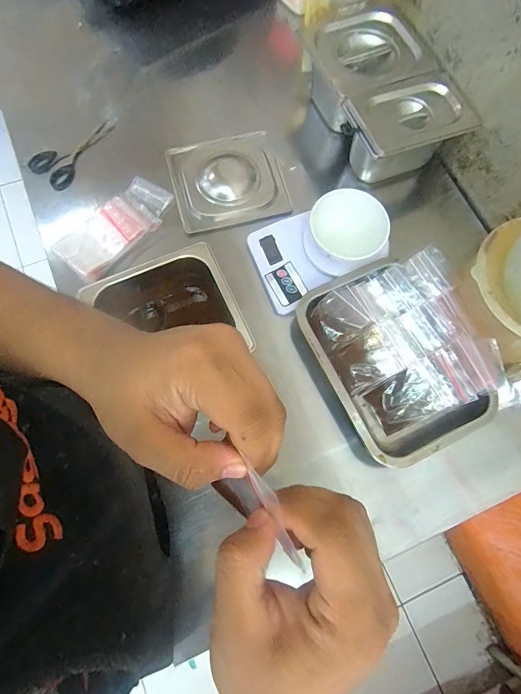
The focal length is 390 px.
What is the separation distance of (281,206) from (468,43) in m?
0.327

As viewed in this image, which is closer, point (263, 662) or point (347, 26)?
point (263, 662)

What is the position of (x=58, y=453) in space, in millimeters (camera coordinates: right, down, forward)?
(-153, 80, 296)

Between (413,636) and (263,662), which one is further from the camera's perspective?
(413,636)

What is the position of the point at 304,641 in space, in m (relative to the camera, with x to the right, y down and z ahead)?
(0.019, 0.125, 0.167)

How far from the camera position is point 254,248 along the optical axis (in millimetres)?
593

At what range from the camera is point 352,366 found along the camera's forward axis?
0.533 m

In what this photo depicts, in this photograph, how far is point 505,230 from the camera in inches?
18.73

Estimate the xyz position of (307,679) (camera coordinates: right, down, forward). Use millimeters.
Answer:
(19, 138, 163)

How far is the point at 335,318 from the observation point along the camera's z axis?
541mm

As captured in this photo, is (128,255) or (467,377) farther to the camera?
(128,255)

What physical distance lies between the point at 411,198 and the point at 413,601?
1178mm

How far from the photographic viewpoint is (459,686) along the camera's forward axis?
3.522 ft

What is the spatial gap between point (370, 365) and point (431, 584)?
105.4cm

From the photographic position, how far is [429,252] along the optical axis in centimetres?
54.5

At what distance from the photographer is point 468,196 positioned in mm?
639

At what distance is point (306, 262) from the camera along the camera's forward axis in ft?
1.901

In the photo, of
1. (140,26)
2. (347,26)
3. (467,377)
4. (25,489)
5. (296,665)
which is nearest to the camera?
(296,665)

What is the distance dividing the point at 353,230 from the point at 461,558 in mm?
1079

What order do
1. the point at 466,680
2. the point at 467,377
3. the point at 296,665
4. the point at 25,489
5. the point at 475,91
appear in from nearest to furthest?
the point at 296,665, the point at 25,489, the point at 467,377, the point at 475,91, the point at 466,680

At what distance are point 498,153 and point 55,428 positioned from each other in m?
0.662

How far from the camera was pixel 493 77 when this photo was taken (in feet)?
1.720

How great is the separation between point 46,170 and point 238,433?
649mm
